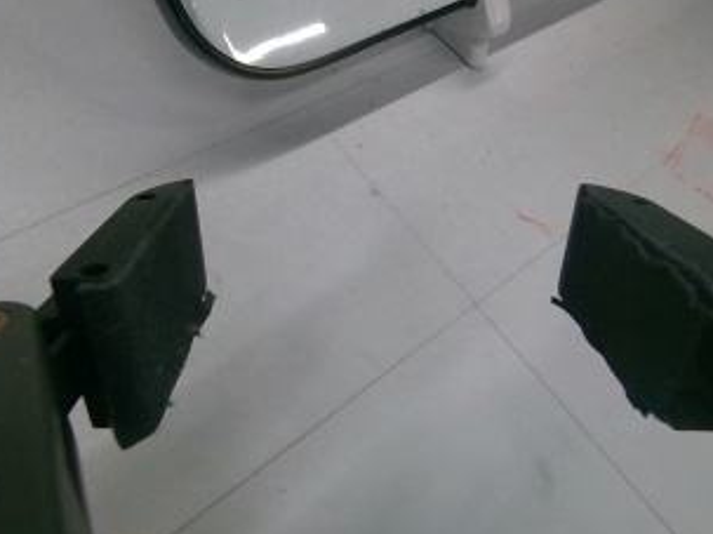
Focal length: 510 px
depth of the spot at (x=692, y=361)
(Unit: centimeters) Reply in plain English.
Answer:
Looks like 7.5 cm.
Give the depth of the spot at (x=598, y=92) relative to the camera. (Unit: centimeters) Reply in plain English.
Answer:
About 22.1 cm from the camera.
Tell me the distance between the camera and the spot at (x=12, y=144). (Unit: centimeters) Reply in plain English.
Answer:
The camera is 15.7 cm from the spot at (x=12, y=144).
From where the camera sits, does the spot at (x=622, y=478) lie nearer than the spot at (x=401, y=182)? Yes or no?
Answer:
yes
